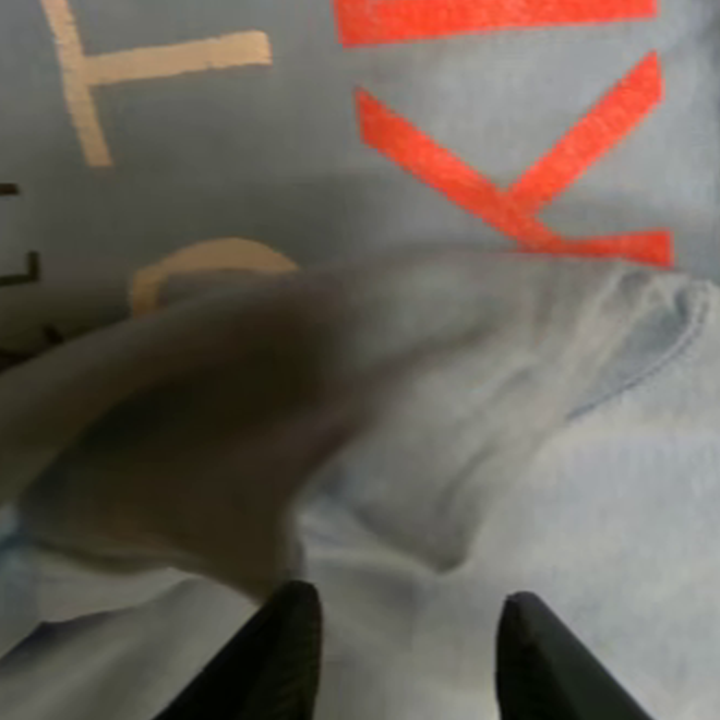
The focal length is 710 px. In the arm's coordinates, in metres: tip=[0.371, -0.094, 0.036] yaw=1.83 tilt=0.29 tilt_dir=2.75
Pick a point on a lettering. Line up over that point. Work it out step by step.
Lettering: at (372, 9)
Where the gripper would land: (375, 511)
Gap right in the picture ≈ 0.001 m
Gap up in the picture ≈ 0.086 m
Picture right, in the arm's axes = (cos(yaw), sin(yaw)) = (cos(1.83), sin(1.83)) = (-0.256, 0.967)
Picture up, in the arm's axes = (-sin(yaw), cos(yaw)) = (-0.967, -0.256)
Move = gap right × picture right + gap up × picture up = 0.001 × (-0.256, 0.967) + 0.086 × (-0.967, -0.256) = (-0.083, -0.021) m
Target = tip + move = (0.371, -0.094) + (-0.083, -0.021) = (0.288, -0.115) m
Distance to move = √((-0.083)² + (-0.021)²) = 0.086 m
Lined up before the move (within 0.02 m)? 0.086 ≥ 0.02, so no
